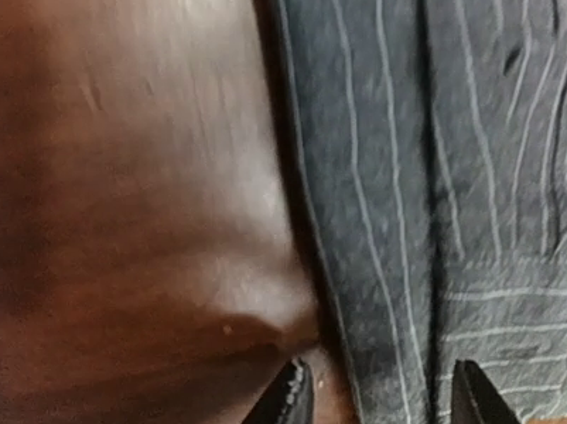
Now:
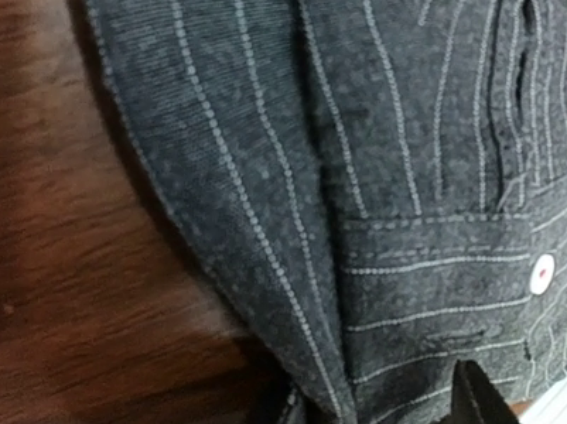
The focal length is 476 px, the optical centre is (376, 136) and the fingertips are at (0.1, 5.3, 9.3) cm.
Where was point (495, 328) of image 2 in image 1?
[546, 345]
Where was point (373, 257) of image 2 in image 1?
[465, 288]
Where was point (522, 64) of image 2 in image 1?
out of view
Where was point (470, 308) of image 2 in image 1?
[528, 328]
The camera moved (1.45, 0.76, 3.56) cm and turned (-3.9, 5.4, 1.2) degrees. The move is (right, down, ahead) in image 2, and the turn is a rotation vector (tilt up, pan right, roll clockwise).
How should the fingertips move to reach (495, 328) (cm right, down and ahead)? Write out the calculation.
In image 1: (546, 345)
Lens distortion: too large to triangulate
Depth ≈ 11.3 cm
Right of the camera ≈ 3.1 cm
Down from the camera ≈ 4.9 cm
Offset = (right, down, depth) − fingertips = (3.1, 4.9, 11.3) − (0.1, 5.3, 9.3) = (3.0, -0.4, 2.0) cm
Between the fingers? no
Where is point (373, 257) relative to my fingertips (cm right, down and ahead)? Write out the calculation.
In image 1: (465, 288)
Lens distortion: too large to triangulate
Depth ≈ 8.4 cm
Right of the camera = (x − centre x) × depth ÷ focal length = (373 − 376) × 8.4 ÷ 476 = -0.1 cm
Down from the camera = (y − centre y) × depth ÷ focal length = (257 − 136) × 8.4 ÷ 476 = 2.1 cm
Offset = (right, down, depth) − fingertips = (-0.1, 2.1, 8.4) − (0.1, 5.3, 9.3) = (-0.2, -3.2, -0.9) cm
Between the fingers? no
